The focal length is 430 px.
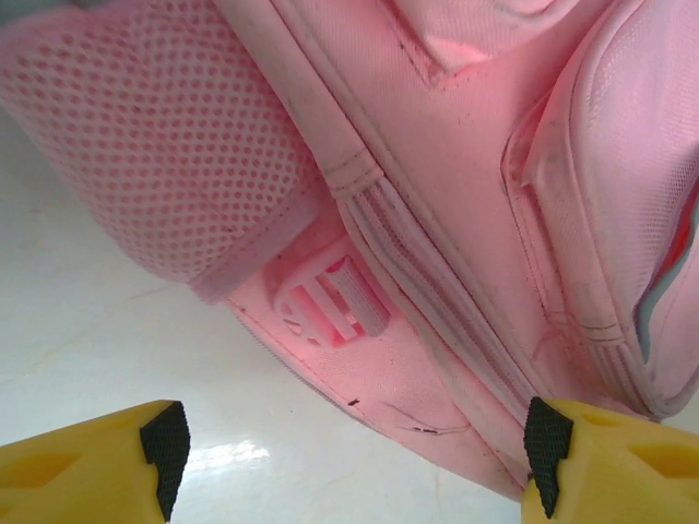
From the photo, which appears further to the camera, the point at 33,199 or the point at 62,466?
the point at 33,199

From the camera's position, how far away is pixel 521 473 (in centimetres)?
16.3

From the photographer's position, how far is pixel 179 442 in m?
0.09

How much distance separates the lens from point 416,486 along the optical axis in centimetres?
29.1

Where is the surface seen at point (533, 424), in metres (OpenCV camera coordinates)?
(0.039, 0.035, 0.091)

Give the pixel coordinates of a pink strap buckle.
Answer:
(330, 305)

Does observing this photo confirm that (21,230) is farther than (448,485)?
No

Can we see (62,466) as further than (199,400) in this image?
No

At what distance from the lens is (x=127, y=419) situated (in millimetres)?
81

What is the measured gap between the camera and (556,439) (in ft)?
0.27

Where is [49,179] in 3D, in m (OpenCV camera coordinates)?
(-0.104, -0.028, 0.148)

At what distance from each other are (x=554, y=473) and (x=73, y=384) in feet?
0.53

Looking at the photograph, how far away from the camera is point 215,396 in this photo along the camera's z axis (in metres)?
0.19

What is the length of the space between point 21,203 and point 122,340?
6.0 cm

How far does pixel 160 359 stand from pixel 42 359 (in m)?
0.04

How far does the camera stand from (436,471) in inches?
11.95

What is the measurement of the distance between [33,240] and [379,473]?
223 mm

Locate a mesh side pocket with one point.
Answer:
(153,153)

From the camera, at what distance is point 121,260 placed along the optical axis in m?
0.16
